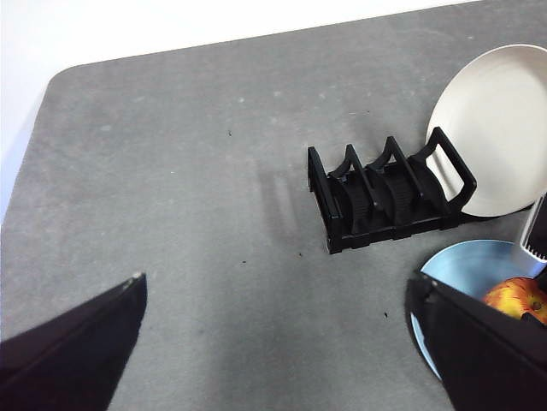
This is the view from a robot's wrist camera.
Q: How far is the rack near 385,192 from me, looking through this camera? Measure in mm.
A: The depth of the rack near 385,192 is 526 mm.
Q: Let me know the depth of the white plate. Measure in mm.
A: The distance between the camera and the white plate comes out to 480 mm.
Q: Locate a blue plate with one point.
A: 462,265
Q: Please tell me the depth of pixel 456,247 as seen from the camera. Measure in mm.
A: Pixel 456,247 lies at roughly 467 mm from the camera.
